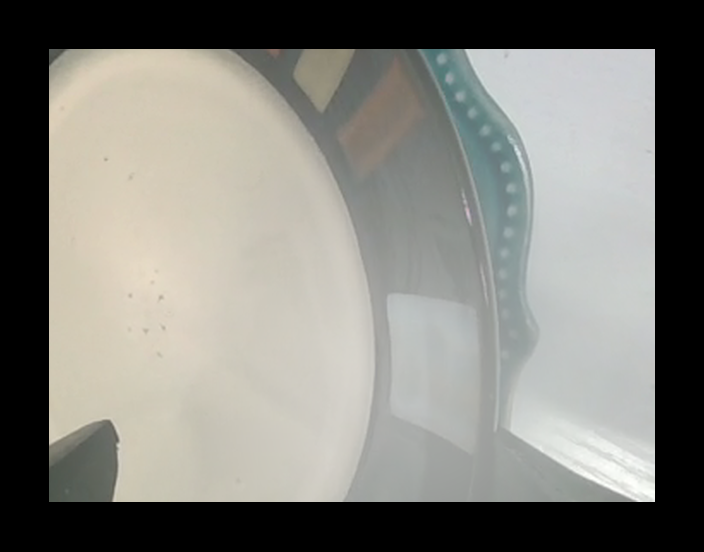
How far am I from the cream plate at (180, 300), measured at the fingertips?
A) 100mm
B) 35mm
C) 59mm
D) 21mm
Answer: C
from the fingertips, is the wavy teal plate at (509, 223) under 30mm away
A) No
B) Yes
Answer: A
